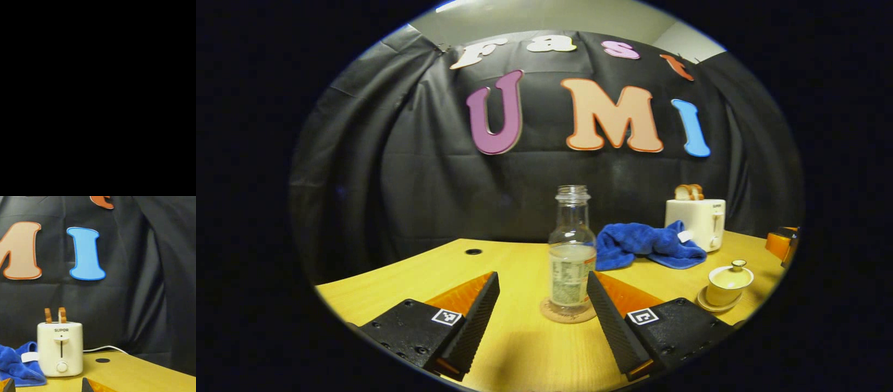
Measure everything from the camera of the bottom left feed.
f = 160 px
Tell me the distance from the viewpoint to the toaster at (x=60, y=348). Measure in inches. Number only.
14.5
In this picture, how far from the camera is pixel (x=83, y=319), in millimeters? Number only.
647
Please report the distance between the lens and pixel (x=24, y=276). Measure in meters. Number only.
0.576
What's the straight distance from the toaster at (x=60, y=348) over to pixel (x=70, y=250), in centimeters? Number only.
50.8
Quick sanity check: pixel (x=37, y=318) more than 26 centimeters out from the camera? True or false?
true
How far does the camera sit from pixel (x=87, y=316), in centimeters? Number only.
65.2
